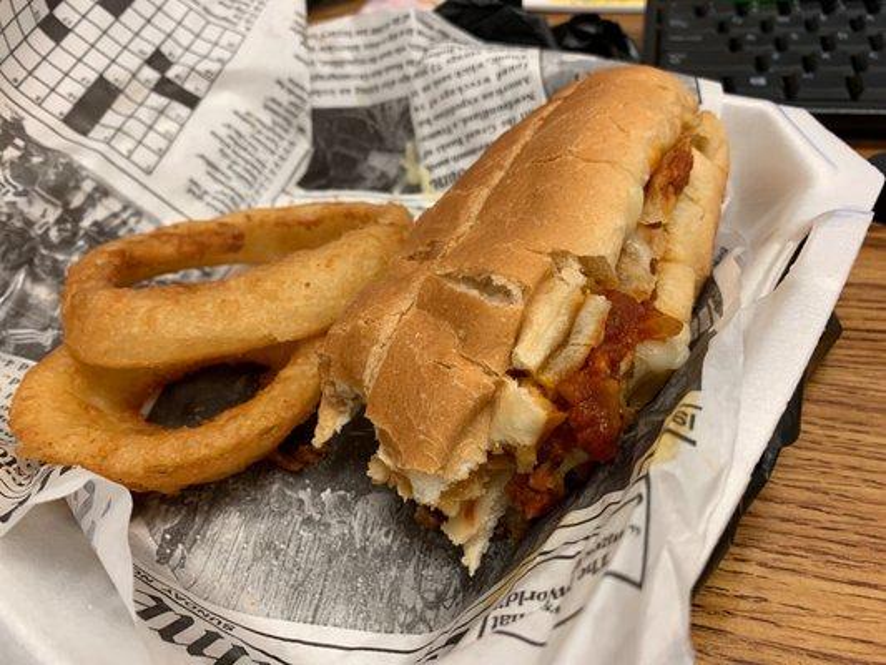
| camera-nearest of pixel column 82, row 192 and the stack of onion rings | the stack of onion rings |
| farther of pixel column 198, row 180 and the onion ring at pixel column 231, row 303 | pixel column 198, row 180 |
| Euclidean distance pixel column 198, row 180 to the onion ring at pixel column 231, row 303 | 113mm |
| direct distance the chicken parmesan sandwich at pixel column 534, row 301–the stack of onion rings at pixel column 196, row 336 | 100mm |
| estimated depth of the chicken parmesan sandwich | 332mm |
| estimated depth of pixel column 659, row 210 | 360mm |
